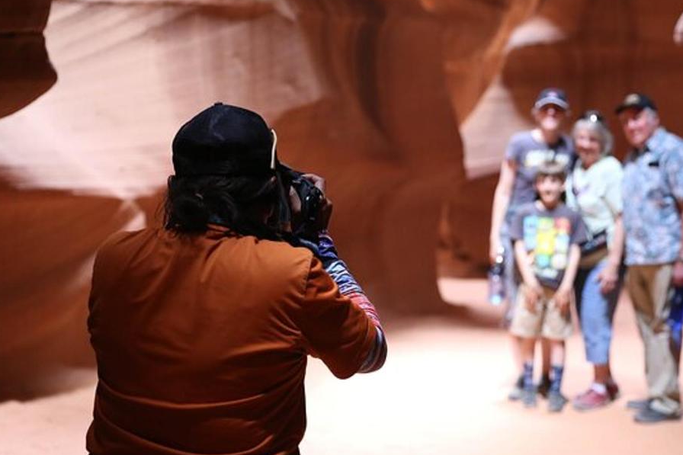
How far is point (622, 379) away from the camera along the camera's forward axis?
6953mm

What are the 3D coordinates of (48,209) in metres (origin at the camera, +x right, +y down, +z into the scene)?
(-1.68, -0.11, 6.31)

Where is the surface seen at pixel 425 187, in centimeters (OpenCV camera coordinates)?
(71, -33, 918)

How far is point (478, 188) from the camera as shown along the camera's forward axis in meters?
12.0

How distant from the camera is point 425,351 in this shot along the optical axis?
7903 mm

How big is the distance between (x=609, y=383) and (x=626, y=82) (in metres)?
5.72

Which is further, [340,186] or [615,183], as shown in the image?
[340,186]

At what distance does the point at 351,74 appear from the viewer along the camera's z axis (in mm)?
8050

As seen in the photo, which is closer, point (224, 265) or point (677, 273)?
point (224, 265)

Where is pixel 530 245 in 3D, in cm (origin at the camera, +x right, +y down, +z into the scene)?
(106, 10, 610)

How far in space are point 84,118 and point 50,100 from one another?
8.7 inches

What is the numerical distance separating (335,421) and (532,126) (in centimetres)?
620

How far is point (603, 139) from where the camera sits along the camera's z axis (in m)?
6.23

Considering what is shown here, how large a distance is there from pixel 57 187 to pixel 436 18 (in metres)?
3.92

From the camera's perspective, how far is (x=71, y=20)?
6.62 m

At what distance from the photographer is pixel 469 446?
219 inches

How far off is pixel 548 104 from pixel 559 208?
2.21 ft

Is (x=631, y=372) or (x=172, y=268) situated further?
(x=631, y=372)

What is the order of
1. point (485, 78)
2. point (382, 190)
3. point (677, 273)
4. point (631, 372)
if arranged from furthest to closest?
point (485, 78) → point (382, 190) → point (631, 372) → point (677, 273)

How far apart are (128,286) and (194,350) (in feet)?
0.68

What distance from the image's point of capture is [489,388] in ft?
22.3

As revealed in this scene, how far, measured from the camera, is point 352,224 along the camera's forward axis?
346 inches

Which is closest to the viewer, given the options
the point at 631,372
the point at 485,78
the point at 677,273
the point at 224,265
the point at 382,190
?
the point at 224,265
